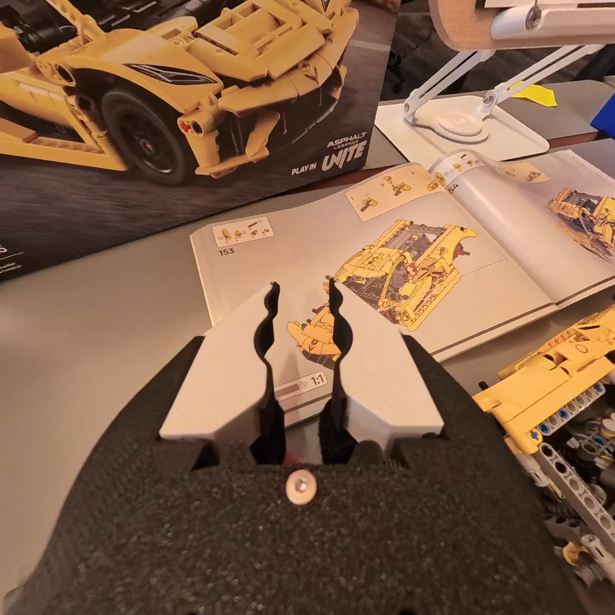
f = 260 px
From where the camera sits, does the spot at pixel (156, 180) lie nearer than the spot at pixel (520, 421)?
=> No.
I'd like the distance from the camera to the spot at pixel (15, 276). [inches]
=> 8.1
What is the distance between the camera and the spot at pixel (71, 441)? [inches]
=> 6.2
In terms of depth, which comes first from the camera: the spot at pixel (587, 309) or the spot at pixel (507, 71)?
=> spot at pixel (587, 309)
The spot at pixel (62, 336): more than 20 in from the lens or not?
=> No.
